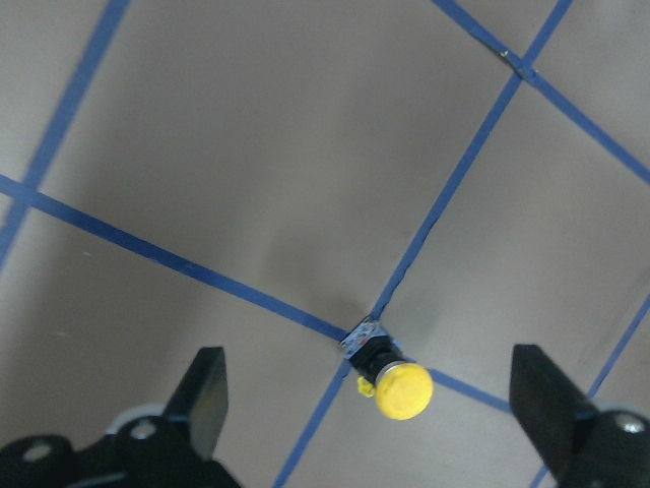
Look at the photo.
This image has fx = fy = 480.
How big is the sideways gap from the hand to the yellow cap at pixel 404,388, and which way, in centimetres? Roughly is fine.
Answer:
3 cm to the right, approximately.
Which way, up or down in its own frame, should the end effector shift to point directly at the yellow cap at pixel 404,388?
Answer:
Go down.
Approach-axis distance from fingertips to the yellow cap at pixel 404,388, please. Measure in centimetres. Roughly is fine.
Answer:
Roughly 15 cm.
